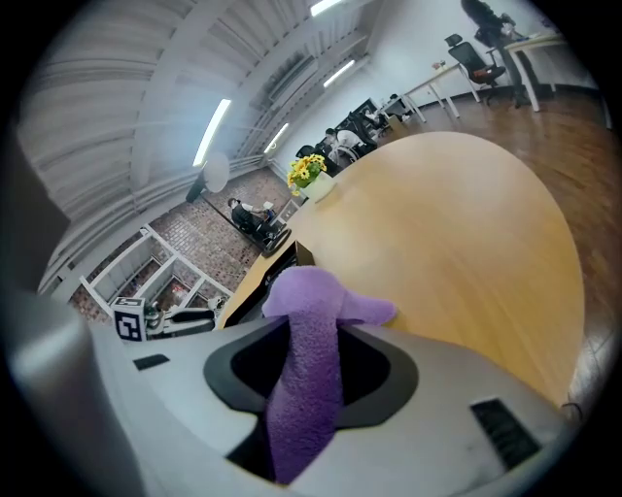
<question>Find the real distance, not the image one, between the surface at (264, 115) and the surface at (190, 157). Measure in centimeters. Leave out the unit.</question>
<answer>214</answer>
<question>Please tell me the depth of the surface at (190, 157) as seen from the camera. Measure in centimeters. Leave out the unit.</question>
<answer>225</answer>
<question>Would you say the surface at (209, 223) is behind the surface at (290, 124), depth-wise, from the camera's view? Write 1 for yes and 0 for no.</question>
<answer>0</answer>
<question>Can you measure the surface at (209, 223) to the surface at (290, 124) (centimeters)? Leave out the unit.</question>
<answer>408</answer>
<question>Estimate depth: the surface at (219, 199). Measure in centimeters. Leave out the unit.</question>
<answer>303</answer>
